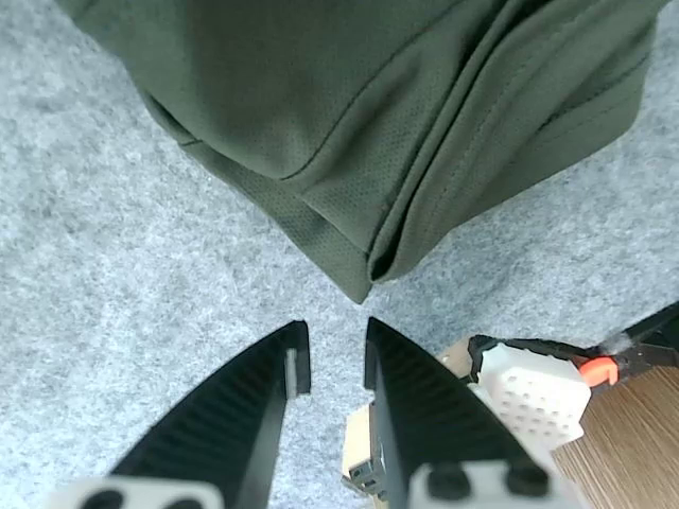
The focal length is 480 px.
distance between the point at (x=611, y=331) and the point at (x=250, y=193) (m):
0.18
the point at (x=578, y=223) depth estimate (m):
0.18
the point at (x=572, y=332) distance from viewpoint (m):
0.22
